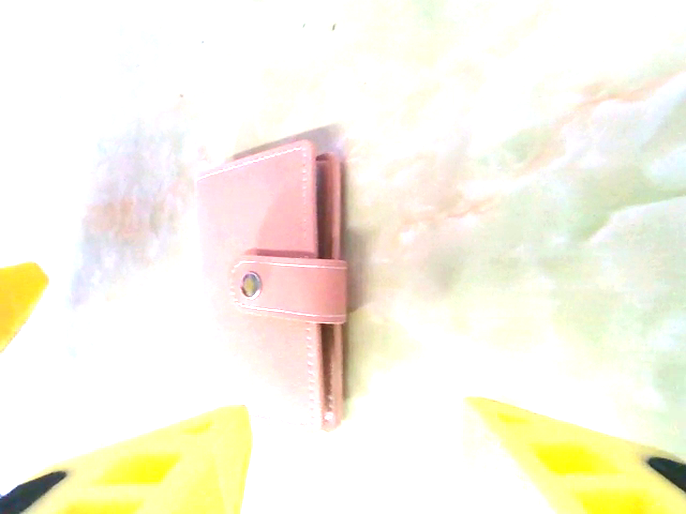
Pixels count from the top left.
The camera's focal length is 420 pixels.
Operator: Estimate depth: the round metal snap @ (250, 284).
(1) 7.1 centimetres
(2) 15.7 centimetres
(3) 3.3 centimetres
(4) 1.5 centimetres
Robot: 2
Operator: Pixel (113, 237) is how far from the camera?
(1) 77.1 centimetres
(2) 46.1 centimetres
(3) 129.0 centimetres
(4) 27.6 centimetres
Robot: 4
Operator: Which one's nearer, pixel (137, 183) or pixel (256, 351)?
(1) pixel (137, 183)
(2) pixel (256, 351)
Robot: 2
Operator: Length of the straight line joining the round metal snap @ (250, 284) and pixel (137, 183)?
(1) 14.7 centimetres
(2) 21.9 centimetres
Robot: 1
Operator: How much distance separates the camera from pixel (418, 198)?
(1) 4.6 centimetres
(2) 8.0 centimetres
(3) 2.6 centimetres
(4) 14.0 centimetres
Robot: 4
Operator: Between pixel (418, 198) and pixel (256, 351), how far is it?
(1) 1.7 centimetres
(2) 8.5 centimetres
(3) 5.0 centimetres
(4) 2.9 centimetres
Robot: 2
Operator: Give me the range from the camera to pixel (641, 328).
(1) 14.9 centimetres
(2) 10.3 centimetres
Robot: 2
